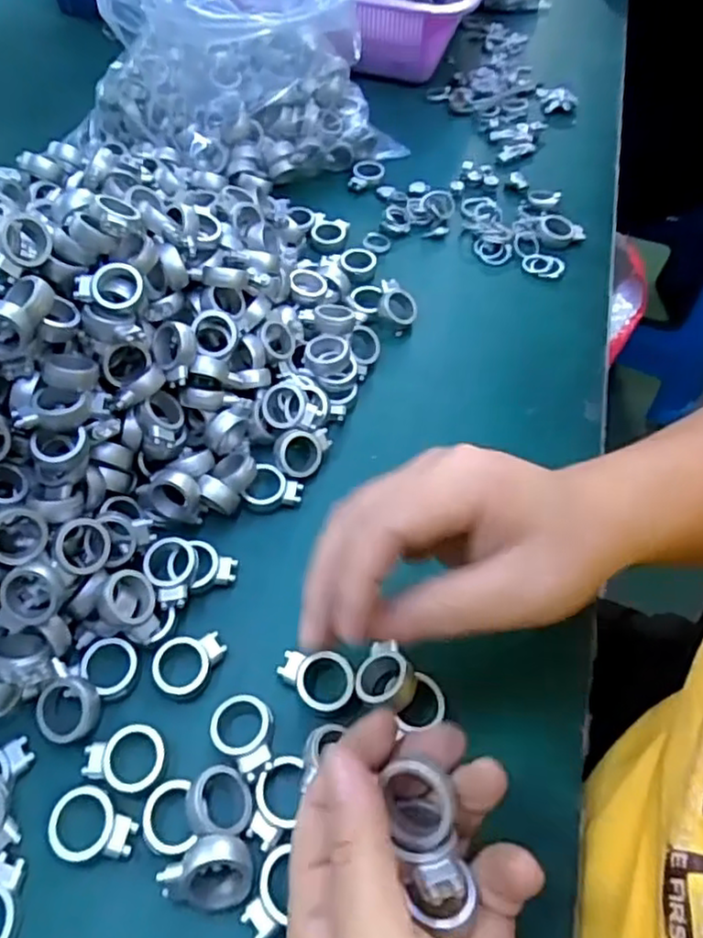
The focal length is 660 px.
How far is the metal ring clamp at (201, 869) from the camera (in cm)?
25.0
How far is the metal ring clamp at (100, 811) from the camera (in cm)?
26.4
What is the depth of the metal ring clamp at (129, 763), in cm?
27.8
